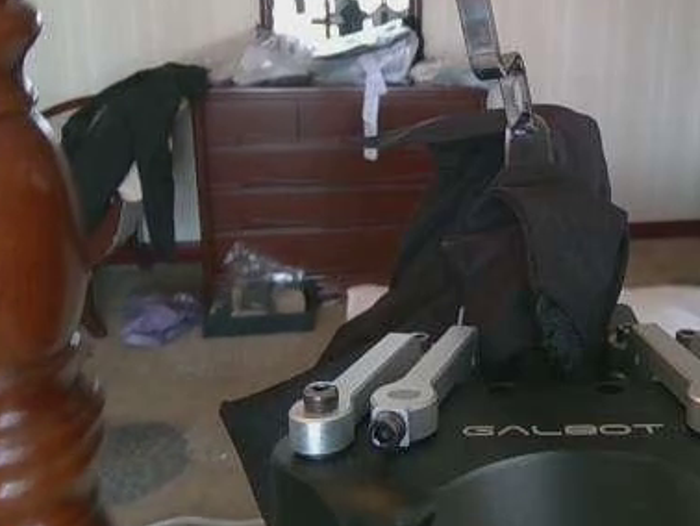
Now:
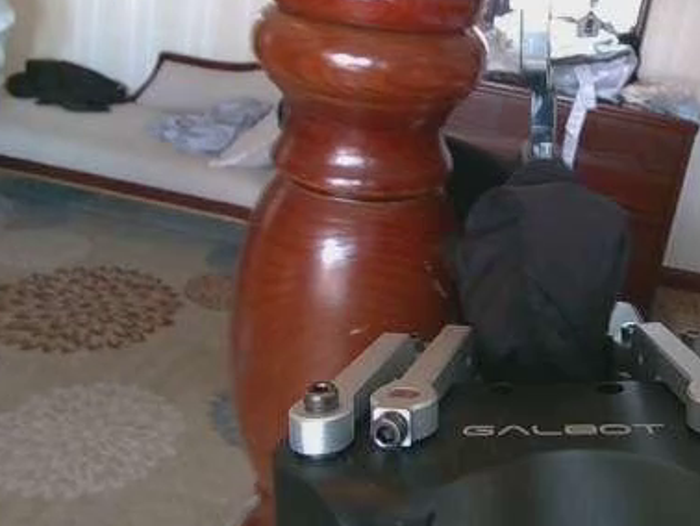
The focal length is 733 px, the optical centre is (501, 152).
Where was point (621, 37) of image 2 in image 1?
[403, 22]
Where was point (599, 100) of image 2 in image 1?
[388, 85]
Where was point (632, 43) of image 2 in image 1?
[412, 25]
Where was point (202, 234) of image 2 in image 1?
hidden
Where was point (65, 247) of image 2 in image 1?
out of view
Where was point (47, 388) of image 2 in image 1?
out of view
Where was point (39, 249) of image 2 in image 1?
out of view
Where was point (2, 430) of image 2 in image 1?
out of view
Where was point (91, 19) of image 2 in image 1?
out of view
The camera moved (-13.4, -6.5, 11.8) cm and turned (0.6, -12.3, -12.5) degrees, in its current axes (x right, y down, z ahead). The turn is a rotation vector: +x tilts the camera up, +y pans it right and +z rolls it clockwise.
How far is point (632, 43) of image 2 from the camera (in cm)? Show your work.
Same point in image 1: (412, 25)
Lens distortion: small
Without the rotation = (412, 25) rotated by (-0.6, 12.3, 12.5) degrees = (598, 34)
Disparity in x = 598 - 632 = -34 px
Pixels from centre = 598 - 501 = 97 px
Depth = (focal length * move right - pixels from centre * move ahead) / disparity = (733 * (-13.4) - 97 * 11.8) / (-34) = (-9822.2 - 1144.6) / (-34) = -10966.8 / (-34) = 322.6 cm
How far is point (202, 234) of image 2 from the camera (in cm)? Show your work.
Same point in image 1: hidden, so can't triangulate
Depth ~ 306.3 cm
